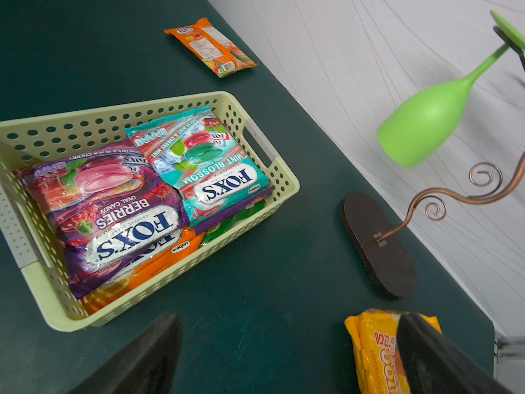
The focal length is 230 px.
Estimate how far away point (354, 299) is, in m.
0.408
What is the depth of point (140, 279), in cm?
27.4
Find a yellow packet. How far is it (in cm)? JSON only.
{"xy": [372, 327], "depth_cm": 33.5}
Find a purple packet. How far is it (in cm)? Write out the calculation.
Position in the image: (108, 206)
Opposite edges: (82, 154), (132, 258)
Size in the image = √((132 − 82)² + (258 − 154)²) = 115 px
True size ≈ 13.6 cm
Depth = focal length × true size / size in the image = 230 × 13.6 / 115 = 27.2 cm
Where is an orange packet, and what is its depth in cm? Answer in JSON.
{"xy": [212, 47], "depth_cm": 55.5}
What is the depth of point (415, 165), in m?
0.349
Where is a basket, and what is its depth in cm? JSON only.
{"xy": [39, 138], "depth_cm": 24.7}
